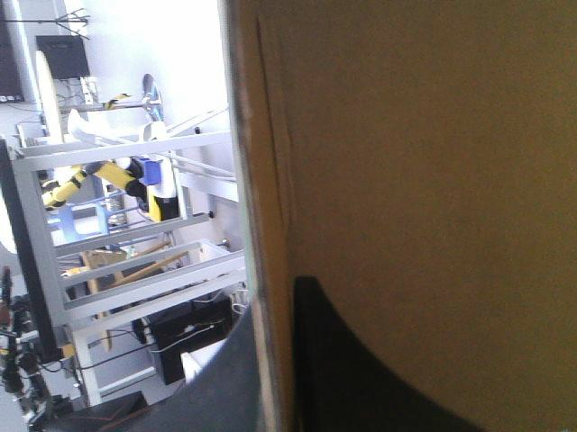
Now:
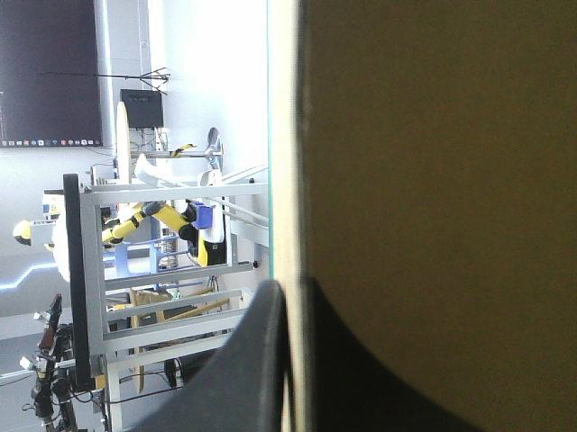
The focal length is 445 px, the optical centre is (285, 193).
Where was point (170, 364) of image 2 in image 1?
[138, 323]
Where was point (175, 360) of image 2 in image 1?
[142, 319]
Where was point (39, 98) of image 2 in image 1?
out of view
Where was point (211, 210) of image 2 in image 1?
[158, 165]
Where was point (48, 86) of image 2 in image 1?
out of view
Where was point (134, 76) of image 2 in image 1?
[49, 19]
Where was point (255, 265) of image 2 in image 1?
[211, 215]
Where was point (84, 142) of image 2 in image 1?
[3, 99]
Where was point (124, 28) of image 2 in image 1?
out of view
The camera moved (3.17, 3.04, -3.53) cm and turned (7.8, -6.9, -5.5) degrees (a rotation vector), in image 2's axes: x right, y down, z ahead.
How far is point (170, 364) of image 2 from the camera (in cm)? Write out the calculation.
In image 1: (138, 323)
Lens distortion: small
Corrected for the turn = (138, 323) rotated by (-7.8, 6.9, 5.5) degrees = (175, 373)
Disparity in y = 373 − 364 = 9 px, too small to triangulate
Depth by eye ≈ 222.5 cm
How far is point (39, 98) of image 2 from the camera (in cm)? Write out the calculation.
In image 1: out of view, so can't triangulate
Depth by eye ≈ 523.3 cm
